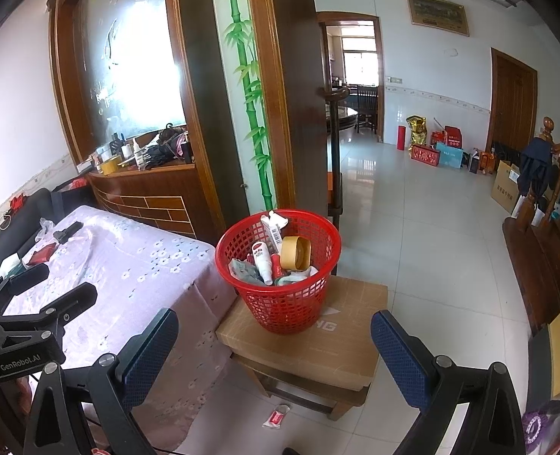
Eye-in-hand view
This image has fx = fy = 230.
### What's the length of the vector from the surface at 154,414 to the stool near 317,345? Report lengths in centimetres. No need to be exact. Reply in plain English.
Approximately 35 centimetres.

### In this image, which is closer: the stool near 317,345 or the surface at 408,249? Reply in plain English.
It's the stool near 317,345.

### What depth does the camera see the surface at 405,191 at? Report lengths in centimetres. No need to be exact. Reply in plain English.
Its depth is about 210 centimetres.

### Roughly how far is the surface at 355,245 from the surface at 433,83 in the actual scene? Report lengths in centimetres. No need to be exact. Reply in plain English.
About 301 centimetres, straight-line.

